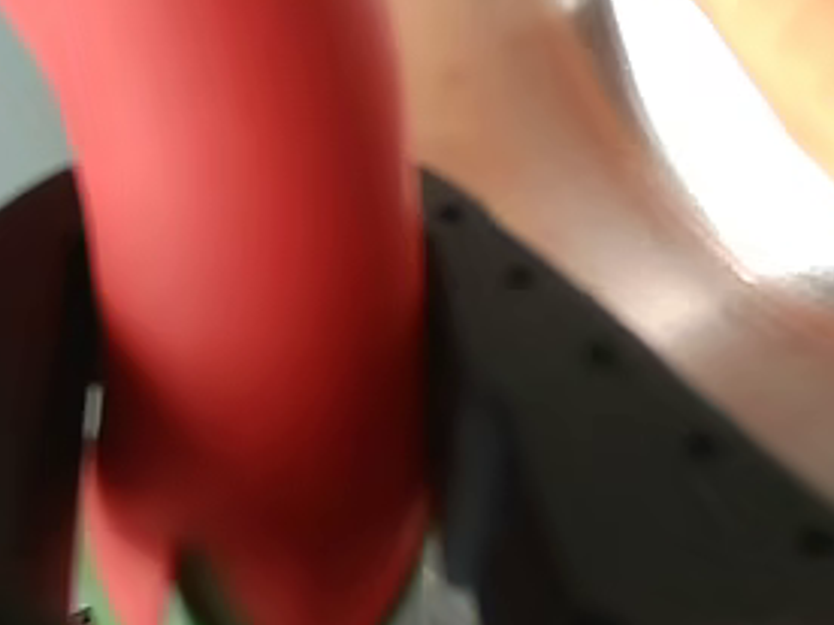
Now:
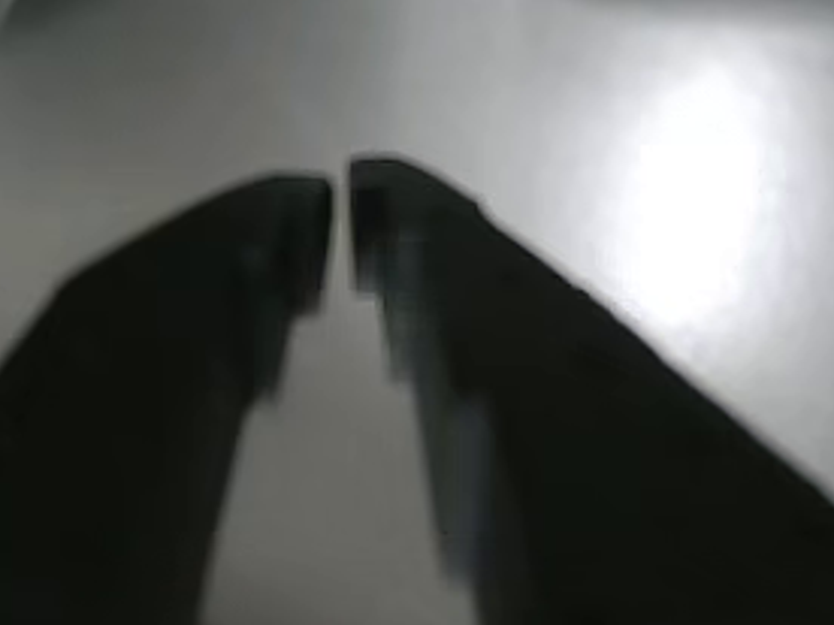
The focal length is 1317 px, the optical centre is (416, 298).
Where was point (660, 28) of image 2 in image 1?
out of view
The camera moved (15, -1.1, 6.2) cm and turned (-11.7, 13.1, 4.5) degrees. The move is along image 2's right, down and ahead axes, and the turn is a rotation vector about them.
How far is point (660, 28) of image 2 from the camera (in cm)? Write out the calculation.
Match in image 1: out of view, so can't triangulate
Estimated depth ~ 13.5 cm
